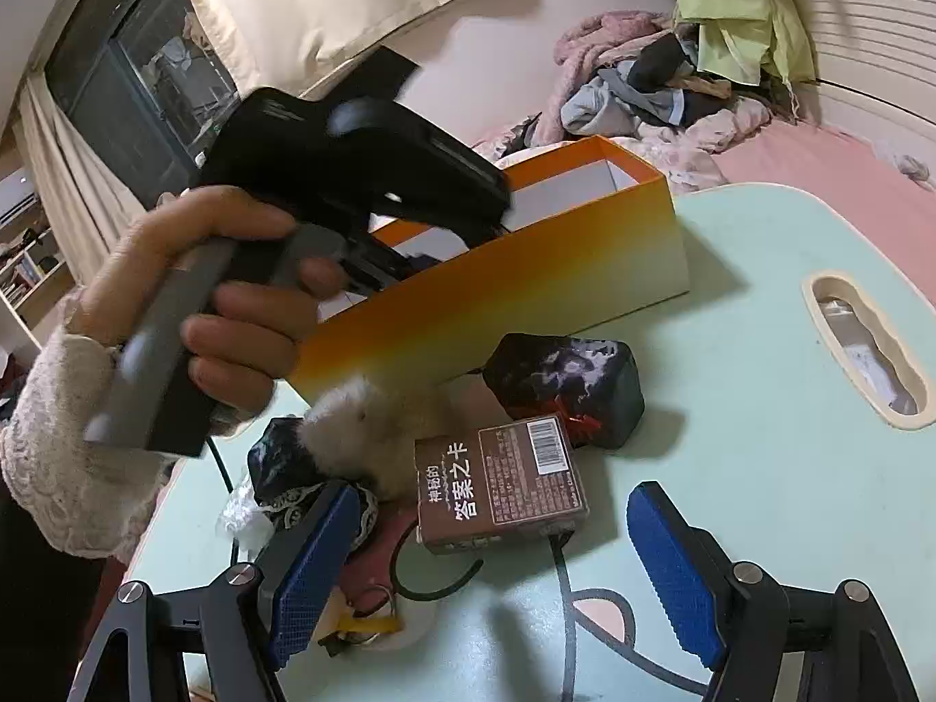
Prompt: Please report the distance between the lens and the orange box located at (593, 247).
Response: 186 millimeters

Prompt: Do you know how wide the brown card box located at (506, 482) is?
Response: 55 millimeters

Prompt: How far is the orange box located at (593, 247) to the brown card box located at (506, 482)?
Response: 115 millimeters

